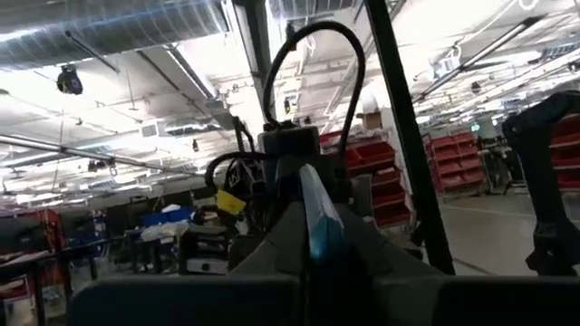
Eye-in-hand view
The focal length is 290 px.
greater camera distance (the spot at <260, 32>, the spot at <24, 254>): The spot at <24, 254>
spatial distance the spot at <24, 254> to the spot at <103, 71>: 2.33 metres
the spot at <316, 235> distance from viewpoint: 0.07 metres
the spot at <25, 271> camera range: 3.27 metres
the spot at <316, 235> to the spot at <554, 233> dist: 0.76 metres
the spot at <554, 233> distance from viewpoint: 0.60 metres
